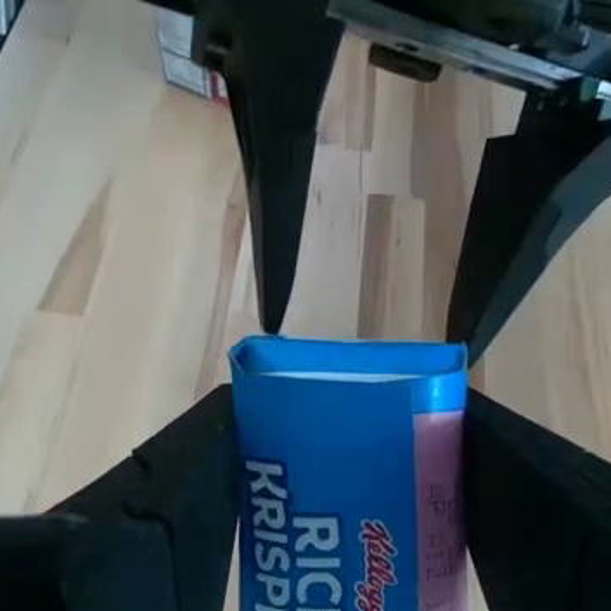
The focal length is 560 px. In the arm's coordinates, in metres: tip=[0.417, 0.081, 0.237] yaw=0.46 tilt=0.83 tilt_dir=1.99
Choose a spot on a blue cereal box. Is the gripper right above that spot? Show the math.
Blue cereal box: at (347, 405)
Going straight down, the gripper lands at: (353, 406)
Error right in the image ≈ -0.004 m
Error up in the image ≈ -0.007 m
Image right, in the arm's axes = (cos(yaw), sin(yaw)) = (cos(0.46), sin(0.46)) = (0.896, 0.444)
Image up, in the arm's axes = (-sin(yaw), cos(yaw)) = (-0.444, 0.896)
Move = error right × image right + error up × image up = -0.004 × (0.896, 0.444) + (-0.007) × (-0.444, 0.896) = (0.000, -0.008) m
Target = tip + move = (0.417, 0.081) + (0.000, -0.008) = (0.417, 0.073) m
Length of the move = √(0.000² + (-0.008)²) = 0.008 m
Lined up (within 0.02 m)? 0.008 < 0.02, so yes
